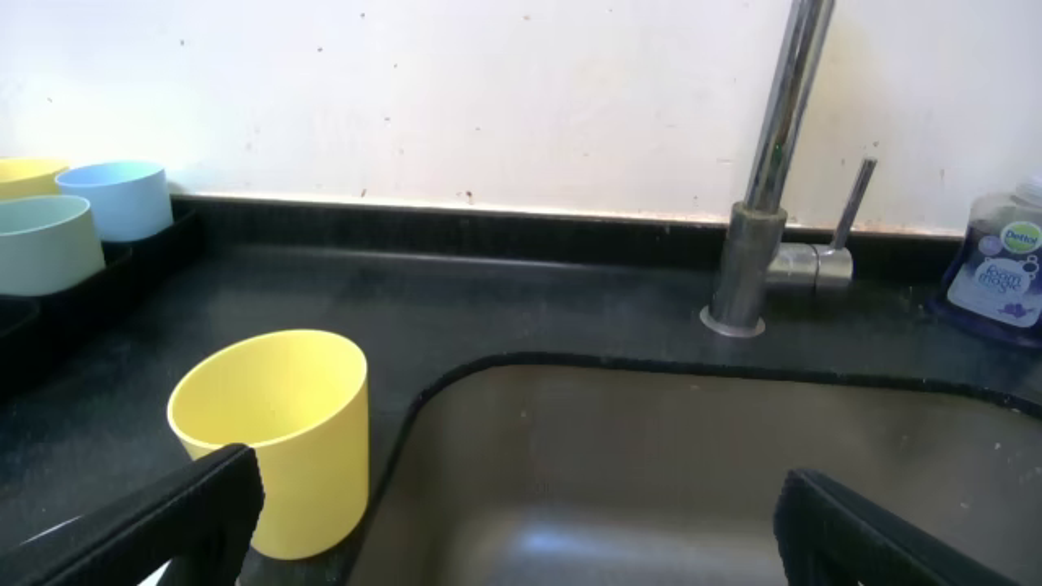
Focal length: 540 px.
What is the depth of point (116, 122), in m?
0.497
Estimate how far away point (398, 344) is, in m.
0.388
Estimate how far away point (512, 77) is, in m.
0.443
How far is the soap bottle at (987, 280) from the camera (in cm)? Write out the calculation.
Real span ≈ 10.6 cm
Edges: (987, 196), (987, 336)
Span in the image = 336 − 196 = 140 px
Distance = focal length × real span ÷ span in the image = 540 × 10.6 ÷ 140 = 40.9 cm
